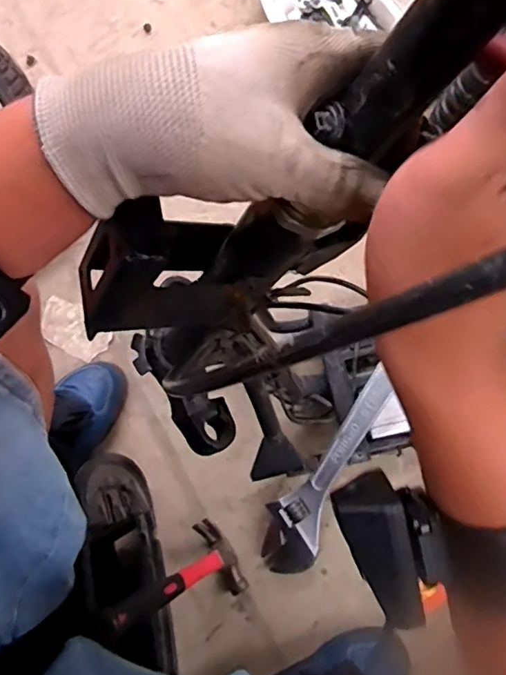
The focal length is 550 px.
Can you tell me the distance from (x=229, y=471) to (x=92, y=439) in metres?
0.21

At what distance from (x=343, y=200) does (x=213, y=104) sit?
0.210ft

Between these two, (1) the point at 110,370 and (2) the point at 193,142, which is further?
(1) the point at 110,370

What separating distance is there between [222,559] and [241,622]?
4.22 inches

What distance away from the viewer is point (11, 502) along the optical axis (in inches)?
16.51

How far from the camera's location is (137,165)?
0.22m

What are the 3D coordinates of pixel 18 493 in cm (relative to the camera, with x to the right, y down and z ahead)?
(-17.9, 11.9, 41.8)

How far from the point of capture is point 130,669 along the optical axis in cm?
51.0

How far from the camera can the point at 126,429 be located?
0.84 m

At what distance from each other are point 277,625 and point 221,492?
0.20 m

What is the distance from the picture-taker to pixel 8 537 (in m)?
0.43

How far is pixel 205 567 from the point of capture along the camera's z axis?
0.72m

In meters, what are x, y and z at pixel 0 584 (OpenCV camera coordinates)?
(-0.207, 0.203, 0.450)

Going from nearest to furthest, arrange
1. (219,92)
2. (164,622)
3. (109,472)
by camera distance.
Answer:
(219,92), (109,472), (164,622)

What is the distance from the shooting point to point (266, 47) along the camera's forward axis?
209 millimetres

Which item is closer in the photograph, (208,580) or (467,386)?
(467,386)

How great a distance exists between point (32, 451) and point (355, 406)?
1.517ft

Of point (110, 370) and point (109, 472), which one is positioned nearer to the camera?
point (109, 472)

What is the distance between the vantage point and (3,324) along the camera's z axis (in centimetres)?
23.3

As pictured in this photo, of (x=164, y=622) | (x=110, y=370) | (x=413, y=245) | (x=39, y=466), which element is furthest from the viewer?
(x=110, y=370)

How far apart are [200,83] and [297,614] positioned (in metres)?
0.78

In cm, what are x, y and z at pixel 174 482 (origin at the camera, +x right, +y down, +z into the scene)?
(-11.7, 21.5, 81.7)

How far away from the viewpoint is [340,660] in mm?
714
